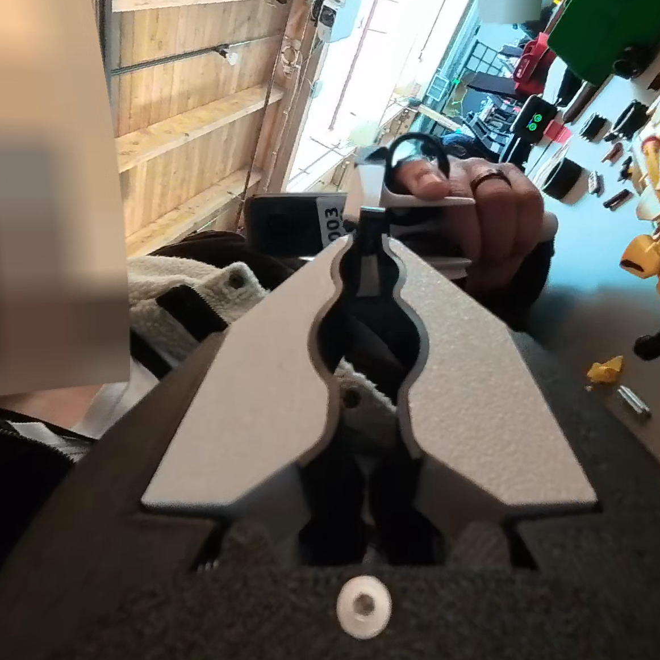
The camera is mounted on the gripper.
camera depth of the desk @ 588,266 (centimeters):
31.2
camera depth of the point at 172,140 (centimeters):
428.6
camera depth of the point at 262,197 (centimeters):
30.7
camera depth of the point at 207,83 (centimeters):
468.7
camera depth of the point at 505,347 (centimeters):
8.9
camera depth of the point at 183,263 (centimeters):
45.4
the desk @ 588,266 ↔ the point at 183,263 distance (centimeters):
35.7
